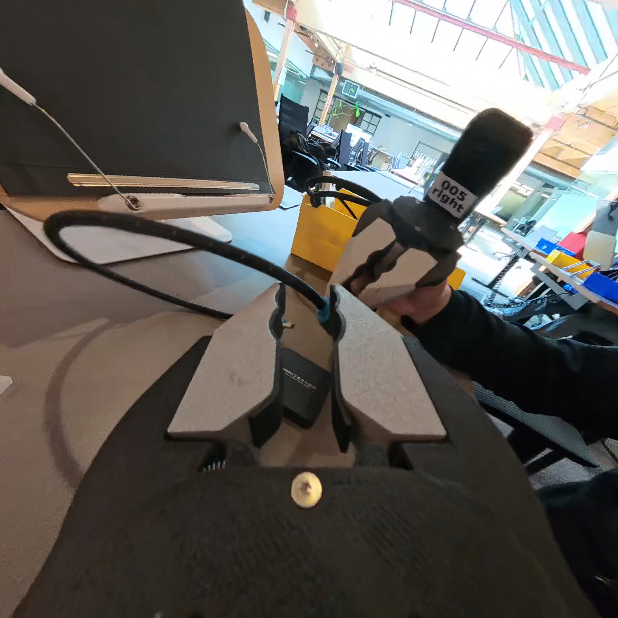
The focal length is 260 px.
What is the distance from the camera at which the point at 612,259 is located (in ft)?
5.926

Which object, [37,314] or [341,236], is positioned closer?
[37,314]

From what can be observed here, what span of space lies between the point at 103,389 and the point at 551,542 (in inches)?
9.08

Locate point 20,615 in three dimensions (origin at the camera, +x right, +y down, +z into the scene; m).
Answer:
(-0.044, 0.047, 0.040)

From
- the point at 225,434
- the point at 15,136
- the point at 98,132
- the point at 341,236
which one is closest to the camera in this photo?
the point at 225,434

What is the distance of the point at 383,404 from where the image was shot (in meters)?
0.071

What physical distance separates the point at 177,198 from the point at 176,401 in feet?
0.747

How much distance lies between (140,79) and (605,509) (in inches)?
24.31

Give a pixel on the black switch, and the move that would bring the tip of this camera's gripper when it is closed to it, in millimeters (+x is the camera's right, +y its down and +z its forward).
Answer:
(302,384), offset (-5, 82, 79)

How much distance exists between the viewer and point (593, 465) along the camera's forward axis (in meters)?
0.414

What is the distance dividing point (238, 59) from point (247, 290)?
282 millimetres

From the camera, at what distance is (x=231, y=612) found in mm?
37

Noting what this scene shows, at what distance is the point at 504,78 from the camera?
190.68 inches

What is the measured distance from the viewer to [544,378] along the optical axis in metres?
0.339

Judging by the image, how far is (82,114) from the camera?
189 millimetres

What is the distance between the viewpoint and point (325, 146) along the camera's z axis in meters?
2.247

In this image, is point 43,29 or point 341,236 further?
point 341,236

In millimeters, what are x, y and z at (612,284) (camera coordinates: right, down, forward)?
(1985, -159, 1695)
